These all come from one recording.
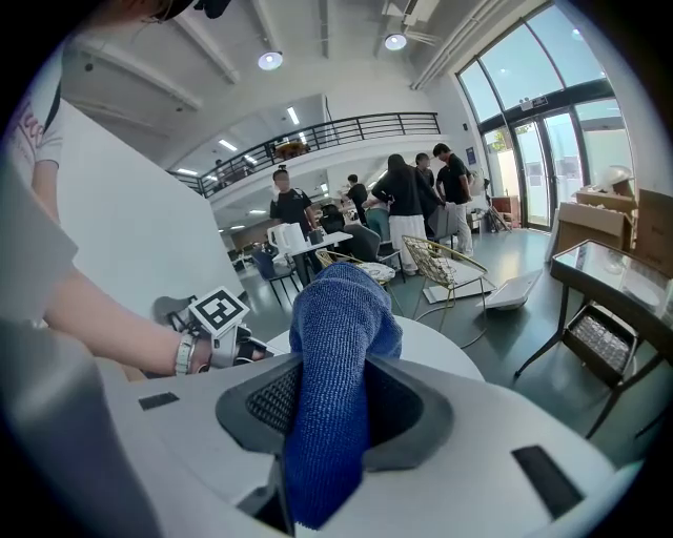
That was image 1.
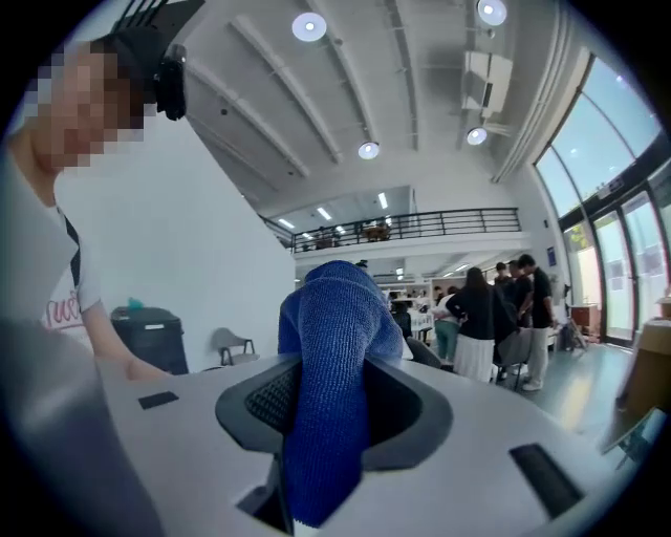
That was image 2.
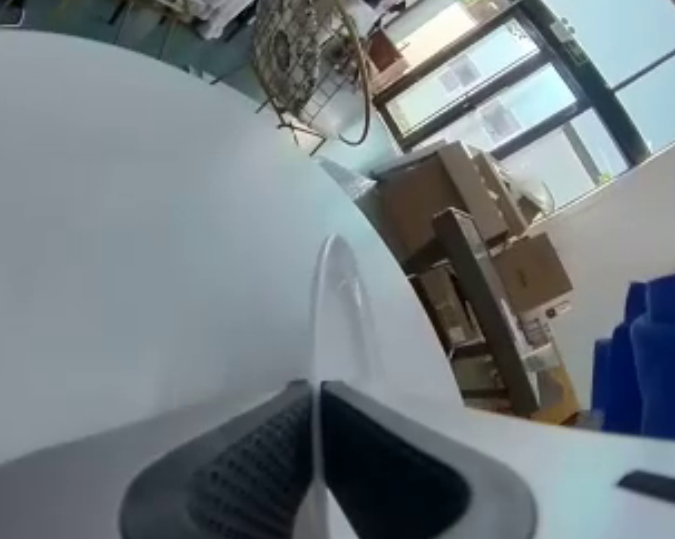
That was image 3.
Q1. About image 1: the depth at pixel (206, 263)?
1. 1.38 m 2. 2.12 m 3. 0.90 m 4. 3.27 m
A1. 2.

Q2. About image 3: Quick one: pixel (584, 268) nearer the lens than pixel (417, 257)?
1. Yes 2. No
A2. 2.

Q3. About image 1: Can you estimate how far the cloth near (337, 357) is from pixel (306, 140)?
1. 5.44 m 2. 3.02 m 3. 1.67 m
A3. 1.

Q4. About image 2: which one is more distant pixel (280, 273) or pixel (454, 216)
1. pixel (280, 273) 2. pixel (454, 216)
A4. 2.

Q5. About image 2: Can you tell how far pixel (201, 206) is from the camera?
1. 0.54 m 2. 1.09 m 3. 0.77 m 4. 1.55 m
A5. 4.

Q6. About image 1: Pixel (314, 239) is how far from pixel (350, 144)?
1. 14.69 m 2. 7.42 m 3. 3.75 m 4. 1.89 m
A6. 3.

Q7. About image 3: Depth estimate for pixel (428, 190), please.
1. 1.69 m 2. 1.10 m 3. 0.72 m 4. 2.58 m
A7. 4.

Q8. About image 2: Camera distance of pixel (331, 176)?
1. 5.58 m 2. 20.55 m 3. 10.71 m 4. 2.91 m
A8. 1.

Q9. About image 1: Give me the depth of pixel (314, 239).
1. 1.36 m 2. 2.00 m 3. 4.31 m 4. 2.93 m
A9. 1.

